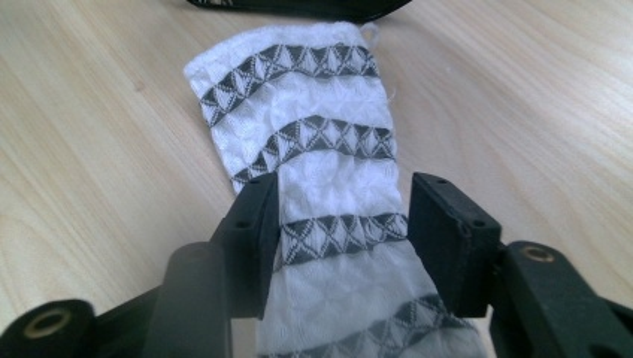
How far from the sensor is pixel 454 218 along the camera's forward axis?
0.242 feet

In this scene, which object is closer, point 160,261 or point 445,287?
point 445,287

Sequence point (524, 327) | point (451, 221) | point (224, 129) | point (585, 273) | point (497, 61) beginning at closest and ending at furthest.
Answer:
point (524, 327), point (451, 221), point (224, 129), point (585, 273), point (497, 61)

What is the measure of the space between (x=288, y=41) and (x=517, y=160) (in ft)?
0.41

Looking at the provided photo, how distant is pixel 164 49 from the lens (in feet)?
0.56

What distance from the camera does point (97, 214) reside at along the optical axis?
0.14m

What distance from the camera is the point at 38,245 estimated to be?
5.39 inches

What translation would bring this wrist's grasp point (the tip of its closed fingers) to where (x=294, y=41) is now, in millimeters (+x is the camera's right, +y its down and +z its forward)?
(-16, -56, 4)

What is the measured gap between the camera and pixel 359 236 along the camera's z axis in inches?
3.77

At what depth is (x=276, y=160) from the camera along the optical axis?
10.8cm

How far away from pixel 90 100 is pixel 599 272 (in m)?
0.25

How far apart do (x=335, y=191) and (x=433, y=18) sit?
0.14 m

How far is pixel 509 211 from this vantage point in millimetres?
150

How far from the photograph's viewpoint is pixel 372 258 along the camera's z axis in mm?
93

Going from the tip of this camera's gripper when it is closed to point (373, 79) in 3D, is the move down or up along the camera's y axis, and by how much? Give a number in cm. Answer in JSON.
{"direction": "up", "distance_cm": 4.4}

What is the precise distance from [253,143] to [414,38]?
0.12m

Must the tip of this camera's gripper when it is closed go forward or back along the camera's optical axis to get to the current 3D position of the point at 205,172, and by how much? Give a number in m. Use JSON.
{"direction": "forward", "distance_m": 0.038}

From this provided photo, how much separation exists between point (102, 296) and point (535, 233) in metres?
0.19

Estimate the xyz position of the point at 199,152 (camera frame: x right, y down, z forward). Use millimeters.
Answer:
(-55, -12, 153)

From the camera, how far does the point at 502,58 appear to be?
179mm

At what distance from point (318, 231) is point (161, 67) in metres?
0.13

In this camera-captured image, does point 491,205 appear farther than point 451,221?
Yes

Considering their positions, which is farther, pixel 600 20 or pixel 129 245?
pixel 600 20

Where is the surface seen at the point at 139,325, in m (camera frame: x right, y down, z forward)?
(-0.030, 0.025, 0.055)

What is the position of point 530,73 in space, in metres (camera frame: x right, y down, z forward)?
(0.117, -0.057, 0.176)

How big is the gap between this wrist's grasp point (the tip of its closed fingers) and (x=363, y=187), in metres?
0.01

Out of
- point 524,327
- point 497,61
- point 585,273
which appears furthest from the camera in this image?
point 497,61
